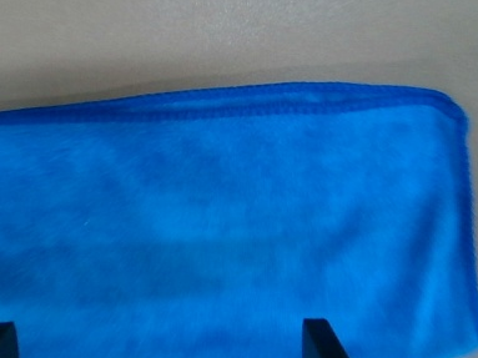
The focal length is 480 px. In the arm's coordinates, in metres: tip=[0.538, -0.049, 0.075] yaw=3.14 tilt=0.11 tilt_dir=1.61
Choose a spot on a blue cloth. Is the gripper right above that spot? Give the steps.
Blue cloth: at (157, 236)
Where the gripper would land: (168, 239)
Error right in the image ≈ -0.005 m
Error up in the image ≈ 0.001 m
Image right, in the arm's axes = (cos(yaw), sin(yaw)) = (cos(3.14), sin(3.14)) = (-1.000, 0.002)
Image up, in the arm's axes = (-sin(yaw), cos(yaw)) = (-0.002, -1.000)
Move = error right · image right + error up · image up = -0.005 · (-1.000, 0.002) + 0.001 · (-0.002, -1.000) = (0.005, -0.001) m
Target = tip + move = (0.538, -0.049) + (0.005, -0.001) = (0.543, -0.050) m
Distance to move = √(0.005² + (-0.001)²) = 0.005 m
Lined up (within 0.02 m)? 0.005 < 0.02, so yes
